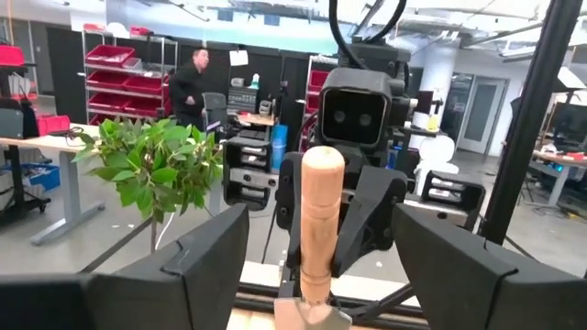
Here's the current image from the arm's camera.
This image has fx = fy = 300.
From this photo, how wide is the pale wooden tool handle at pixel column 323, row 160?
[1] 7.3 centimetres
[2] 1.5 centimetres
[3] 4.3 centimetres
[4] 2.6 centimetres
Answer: 2
